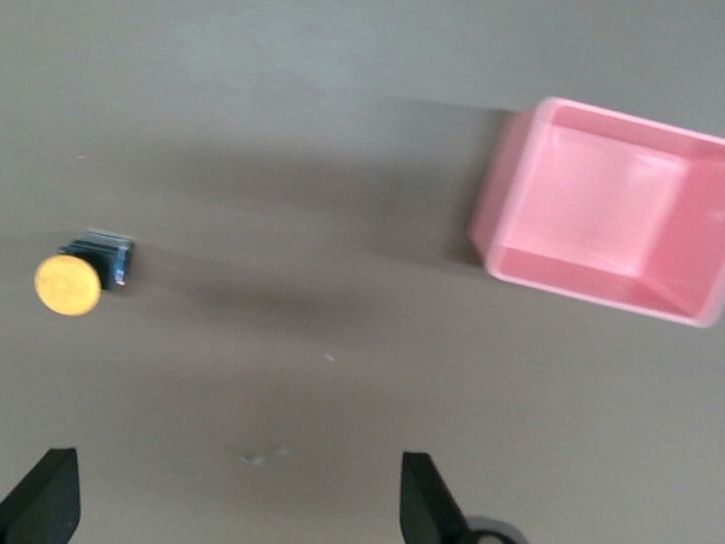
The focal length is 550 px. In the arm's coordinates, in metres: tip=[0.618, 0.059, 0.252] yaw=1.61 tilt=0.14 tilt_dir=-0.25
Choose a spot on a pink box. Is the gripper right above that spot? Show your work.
Pink box: at (605, 208)
Where the gripper would land: (277, 261)
Error right in the image ~ 0.237 m
Error up in the image ~ 0.040 m
Image right, in the arm's axes = (cos(yaw), sin(yaw)) = (cos(1.61), sin(1.61)) = (-0.039, 0.999)
Image up, in the arm's axes = (-sin(yaw), cos(yaw)) = (-0.999, -0.039)
Move = error right * image right + error up * image up = 0.237 * (-0.039, 0.999) + 0.040 * (-0.999, -0.039) = (-0.049, 0.235) m
Goal = tip + move = (0.618, 0.059) + (-0.049, 0.235) = (0.569, 0.294) m
Length of the move = sqrt((-0.049)**2 + 0.235**2) = 0.240 m
Lined up (within 0.02 m)? 0.240 >= 0.02, so no
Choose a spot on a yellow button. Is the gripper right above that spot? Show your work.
Yellow button: at (68, 286)
Where the gripper would land: (277, 261)
Error right in the image ~ -0.126 m
Error up in the image ~ 0.004 m
Image right, in the arm's axes = (cos(yaw), sin(yaw)) = (cos(1.61), sin(1.61)) = (-0.039, 0.999)
Image up, in the arm's axes = (-sin(yaw), cos(yaw)) = (-0.999, -0.039)
Move = error right * image right + error up * image up = -0.126 * (-0.039, 0.999) + 0.004 * (-0.999, -0.039) = (0.001, -0.126) m
Goal = tip + move = (0.618, 0.059) + (0.001, -0.126) = (0.619, -0.067) m
Length of the move = sqrt(0.001**2 + (-0.126)**2) = 0.126 m
Lined up (within 0.02 m)? 0.126 >= 0.02, so no
